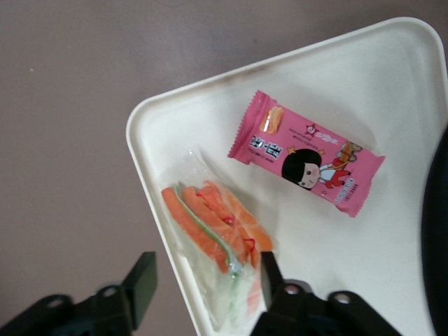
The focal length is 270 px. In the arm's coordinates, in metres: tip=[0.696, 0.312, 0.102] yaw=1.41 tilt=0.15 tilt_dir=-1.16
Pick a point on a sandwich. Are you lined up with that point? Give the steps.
Sandwich: at (211, 224)
Where the gripper would land: (227, 210)
Error right in the image ≈ -0.014 m
Error up in the image ≈ -0.010 m
Image right, in the arm's axes = (cos(yaw), sin(yaw)) = (cos(1.41), sin(1.41)) = (0.160, 0.987)
Image up, in the arm's axes = (-sin(yaw), cos(yaw)) = (-0.987, 0.160)
Move = error right * image right + error up * image up = -0.014 * (0.160, 0.987) + (-0.010) * (-0.987, 0.160) = (0.008, -0.015) m
New position = tip + move = (0.696, 0.312) + (0.008, -0.015) = (0.704, 0.297) m
Distance to move = sqrt(0.008^2 + (-0.015)^2) = 0.017 m
Lined up (within 0.02 m)? 0.017 < 0.02, so yes
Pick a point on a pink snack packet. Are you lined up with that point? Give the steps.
Pink snack packet: at (308, 155)
Where the gripper would land: (227, 210)
Error right in the image ≈ 0.064 m
Error up in the image ≈ 0.050 m
Image right, in the arm's axes = (cos(yaw), sin(yaw)) = (cos(1.41), sin(1.41)) = (0.160, 0.987)
Image up, in the arm's axes = (-sin(yaw), cos(yaw)) = (-0.987, 0.160)
Move = error right * image right + error up * image up = 0.064 * (0.160, 0.987) + 0.050 * (-0.987, 0.160) = (-0.039, 0.071) m
New position = tip + move = (0.696, 0.312) + (-0.039, 0.071) = (0.657, 0.383) m
Distance to move = sqrt((-0.039)^2 + 0.071^2) = 0.081 m
Lined up (within 0.02 m)? 0.081 >= 0.02, so no
